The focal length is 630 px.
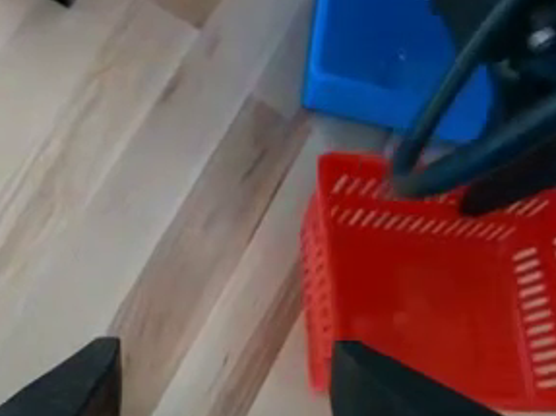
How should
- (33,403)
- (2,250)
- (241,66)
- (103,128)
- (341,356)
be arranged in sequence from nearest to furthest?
(33,403)
(341,356)
(2,250)
(103,128)
(241,66)

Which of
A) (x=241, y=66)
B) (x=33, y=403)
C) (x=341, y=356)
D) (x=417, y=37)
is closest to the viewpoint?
(x=33, y=403)

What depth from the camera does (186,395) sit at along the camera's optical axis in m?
0.330

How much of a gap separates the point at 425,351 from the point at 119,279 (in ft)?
0.591

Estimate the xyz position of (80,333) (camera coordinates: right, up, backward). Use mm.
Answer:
(-106, -67, -321)

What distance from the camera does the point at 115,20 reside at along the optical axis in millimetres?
370

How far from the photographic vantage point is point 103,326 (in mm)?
325

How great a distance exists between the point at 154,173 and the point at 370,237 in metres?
0.132

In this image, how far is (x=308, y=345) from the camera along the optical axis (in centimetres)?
35.0

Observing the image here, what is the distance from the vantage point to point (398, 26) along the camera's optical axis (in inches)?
16.68

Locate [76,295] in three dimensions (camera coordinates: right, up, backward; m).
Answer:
(-0.109, -0.047, -0.325)

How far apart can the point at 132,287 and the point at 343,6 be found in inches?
8.73

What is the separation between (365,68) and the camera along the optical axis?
40.9 cm

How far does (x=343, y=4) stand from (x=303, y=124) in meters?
0.086

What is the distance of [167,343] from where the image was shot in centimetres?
33.3

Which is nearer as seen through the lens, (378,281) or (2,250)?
(2,250)

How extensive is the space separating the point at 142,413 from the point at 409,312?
0.164 metres

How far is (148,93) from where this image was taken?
1.196 feet

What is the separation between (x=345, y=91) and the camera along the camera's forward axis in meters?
0.352

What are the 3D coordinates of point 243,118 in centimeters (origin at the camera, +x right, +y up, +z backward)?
(-2.2, 5.2, -37.8)

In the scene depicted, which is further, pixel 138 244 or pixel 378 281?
pixel 378 281

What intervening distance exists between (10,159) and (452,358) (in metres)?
0.275

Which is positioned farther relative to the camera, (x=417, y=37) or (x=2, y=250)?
(x=417, y=37)
